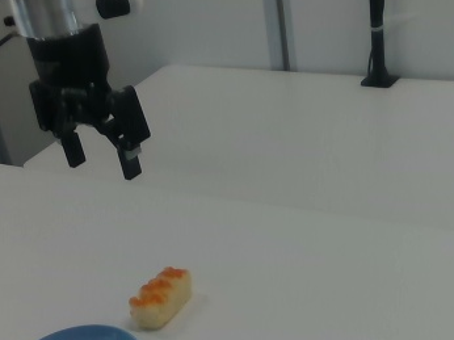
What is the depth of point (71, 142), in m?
0.92
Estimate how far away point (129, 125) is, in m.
0.83
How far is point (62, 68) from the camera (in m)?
0.81
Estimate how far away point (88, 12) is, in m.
0.79
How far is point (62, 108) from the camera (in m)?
0.86
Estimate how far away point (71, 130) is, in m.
0.92
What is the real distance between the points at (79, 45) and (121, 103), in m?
0.07
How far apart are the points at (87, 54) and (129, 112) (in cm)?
7.1
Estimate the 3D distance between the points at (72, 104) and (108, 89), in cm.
4.9
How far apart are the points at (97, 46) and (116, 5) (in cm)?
5.1
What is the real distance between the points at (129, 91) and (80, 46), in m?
0.07
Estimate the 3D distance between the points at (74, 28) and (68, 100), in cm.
9.6
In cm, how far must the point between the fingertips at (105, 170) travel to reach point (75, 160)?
4.5
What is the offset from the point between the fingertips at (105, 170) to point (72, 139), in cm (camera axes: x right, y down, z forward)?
-4.0, -3.6, 0.9
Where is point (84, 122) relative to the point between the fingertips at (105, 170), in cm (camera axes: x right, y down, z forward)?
-1.4, -4.7, -4.3
